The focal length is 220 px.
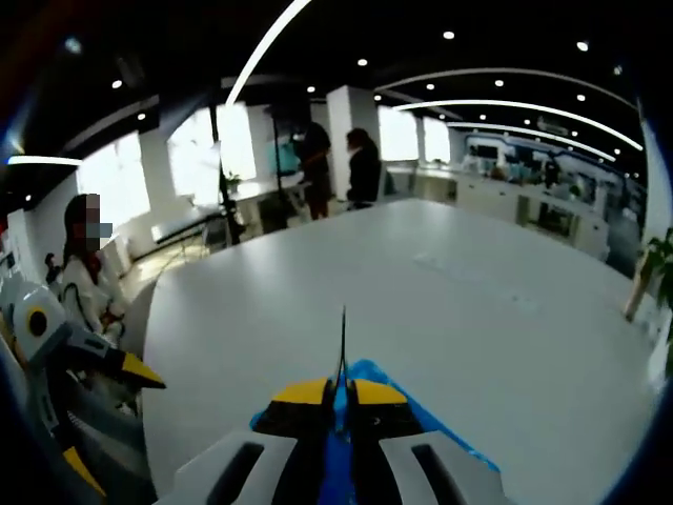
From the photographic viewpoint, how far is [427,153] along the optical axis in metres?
4.76

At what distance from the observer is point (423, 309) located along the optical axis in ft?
1.09

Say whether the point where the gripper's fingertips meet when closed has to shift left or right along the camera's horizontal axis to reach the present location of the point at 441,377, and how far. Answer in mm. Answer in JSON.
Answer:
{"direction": "right", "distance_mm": 116}

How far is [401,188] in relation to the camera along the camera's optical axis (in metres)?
1.65

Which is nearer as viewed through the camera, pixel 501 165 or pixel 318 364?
pixel 318 364

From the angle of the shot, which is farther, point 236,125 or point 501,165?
point 501,165

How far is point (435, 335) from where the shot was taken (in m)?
0.28

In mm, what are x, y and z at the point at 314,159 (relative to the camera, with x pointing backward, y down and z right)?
(-2052, -1115, -241)

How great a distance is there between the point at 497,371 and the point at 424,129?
5.89 metres

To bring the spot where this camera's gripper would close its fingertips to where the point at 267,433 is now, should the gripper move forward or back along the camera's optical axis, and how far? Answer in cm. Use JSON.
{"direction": "back", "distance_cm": 7.1}

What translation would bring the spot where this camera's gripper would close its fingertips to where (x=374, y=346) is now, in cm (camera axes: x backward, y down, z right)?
(-15.1, 3.9, 4.3)

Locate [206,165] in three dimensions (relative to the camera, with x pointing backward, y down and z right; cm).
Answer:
(-68.4, -40.2, -51.1)

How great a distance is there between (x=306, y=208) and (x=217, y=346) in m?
2.31

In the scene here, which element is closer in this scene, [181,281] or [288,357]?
[288,357]

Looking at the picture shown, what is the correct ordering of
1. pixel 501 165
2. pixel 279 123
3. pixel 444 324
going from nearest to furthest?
1. pixel 444 324
2. pixel 279 123
3. pixel 501 165

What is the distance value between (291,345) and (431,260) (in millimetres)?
355

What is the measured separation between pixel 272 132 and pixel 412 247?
168.6 centimetres

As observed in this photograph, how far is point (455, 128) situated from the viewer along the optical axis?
177.81 inches

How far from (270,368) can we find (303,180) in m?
2.27

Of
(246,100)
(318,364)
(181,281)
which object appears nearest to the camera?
(318,364)

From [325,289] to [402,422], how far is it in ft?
1.14

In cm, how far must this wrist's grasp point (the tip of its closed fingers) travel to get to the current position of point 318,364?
14.7

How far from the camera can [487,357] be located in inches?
9.02

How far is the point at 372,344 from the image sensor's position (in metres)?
0.28

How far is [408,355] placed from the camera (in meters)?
0.26

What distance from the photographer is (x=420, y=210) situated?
0.86 m

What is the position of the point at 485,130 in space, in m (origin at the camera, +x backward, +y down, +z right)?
(-3.863, -3.471, 3.665)
